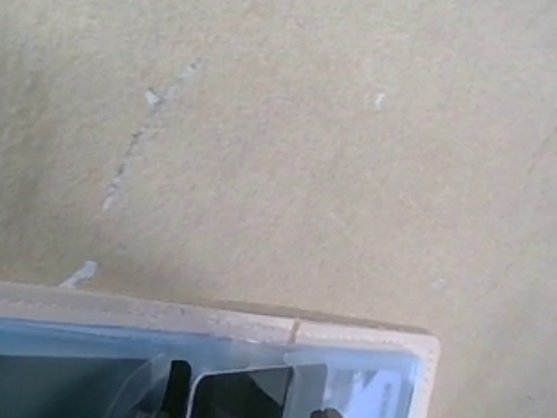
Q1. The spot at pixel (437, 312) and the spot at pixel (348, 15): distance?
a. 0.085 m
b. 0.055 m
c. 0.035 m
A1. a

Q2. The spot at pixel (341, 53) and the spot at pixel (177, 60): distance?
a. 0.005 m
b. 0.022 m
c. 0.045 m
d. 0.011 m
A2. c

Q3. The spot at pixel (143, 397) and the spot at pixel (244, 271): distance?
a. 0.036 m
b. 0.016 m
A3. a

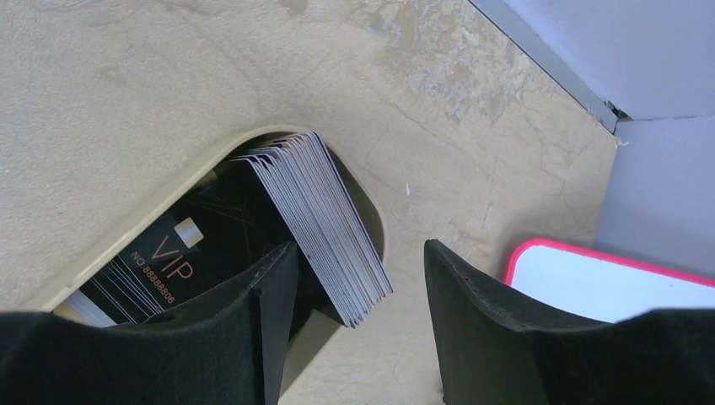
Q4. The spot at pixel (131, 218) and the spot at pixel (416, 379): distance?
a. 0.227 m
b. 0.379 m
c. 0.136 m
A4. a

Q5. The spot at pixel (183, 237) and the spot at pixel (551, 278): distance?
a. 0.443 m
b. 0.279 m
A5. b

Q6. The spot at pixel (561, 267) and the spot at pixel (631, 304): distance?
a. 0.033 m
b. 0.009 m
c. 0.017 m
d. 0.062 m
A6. d

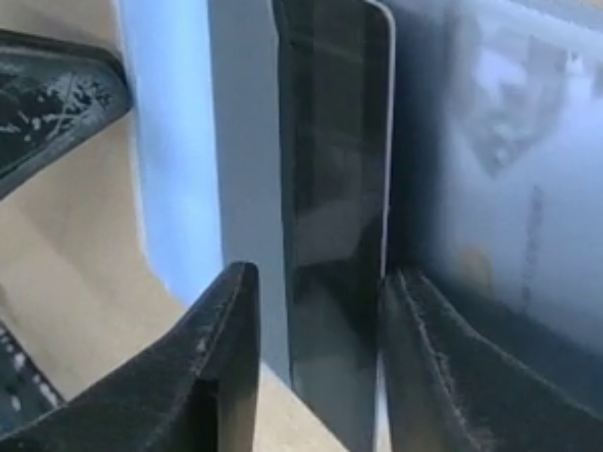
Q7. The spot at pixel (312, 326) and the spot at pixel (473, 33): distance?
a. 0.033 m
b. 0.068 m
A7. b

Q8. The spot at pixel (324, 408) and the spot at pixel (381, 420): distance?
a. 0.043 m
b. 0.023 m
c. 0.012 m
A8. c

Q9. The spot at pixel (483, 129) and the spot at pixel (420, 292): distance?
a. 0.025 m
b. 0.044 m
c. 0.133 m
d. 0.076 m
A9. a

